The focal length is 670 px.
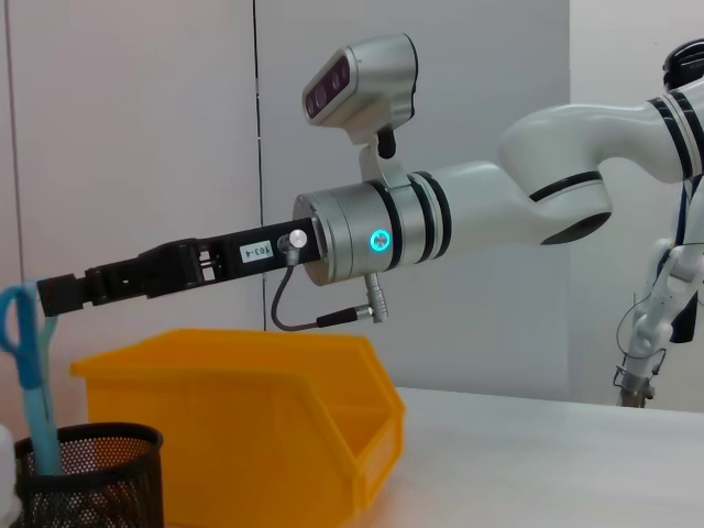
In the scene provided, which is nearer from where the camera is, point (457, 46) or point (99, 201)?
point (99, 201)

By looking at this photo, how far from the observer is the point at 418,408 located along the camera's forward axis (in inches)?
29.86

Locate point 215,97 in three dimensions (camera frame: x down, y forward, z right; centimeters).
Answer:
(-20.8, 82.4, -15.9)

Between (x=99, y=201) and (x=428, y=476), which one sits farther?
(x=99, y=201)

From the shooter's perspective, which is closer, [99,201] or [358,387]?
[358,387]

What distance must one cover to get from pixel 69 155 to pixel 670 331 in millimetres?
1682

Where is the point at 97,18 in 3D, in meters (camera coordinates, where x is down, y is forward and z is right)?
(-0.237, 0.643, -0.235)

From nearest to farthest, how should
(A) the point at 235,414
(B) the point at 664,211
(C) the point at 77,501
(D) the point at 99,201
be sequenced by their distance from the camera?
1. (C) the point at 77,501
2. (A) the point at 235,414
3. (D) the point at 99,201
4. (B) the point at 664,211

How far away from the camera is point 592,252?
2279 mm

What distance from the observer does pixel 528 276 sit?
0.807m

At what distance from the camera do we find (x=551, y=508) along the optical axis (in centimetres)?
50.3

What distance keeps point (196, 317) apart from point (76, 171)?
0.769ft

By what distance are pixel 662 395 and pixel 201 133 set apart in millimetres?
2027

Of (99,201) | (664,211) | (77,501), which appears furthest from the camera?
(664,211)

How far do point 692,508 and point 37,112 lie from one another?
0.606m

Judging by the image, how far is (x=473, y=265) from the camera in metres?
0.828

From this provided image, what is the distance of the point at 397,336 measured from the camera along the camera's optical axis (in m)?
0.866

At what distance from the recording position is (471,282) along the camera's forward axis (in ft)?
2.723

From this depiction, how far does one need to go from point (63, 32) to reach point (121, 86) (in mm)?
79

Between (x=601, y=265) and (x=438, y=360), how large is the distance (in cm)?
161.2

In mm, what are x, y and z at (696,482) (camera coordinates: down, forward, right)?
(174, 544, 283)

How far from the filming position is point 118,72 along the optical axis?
0.666 meters

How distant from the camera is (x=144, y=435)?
15.21 inches
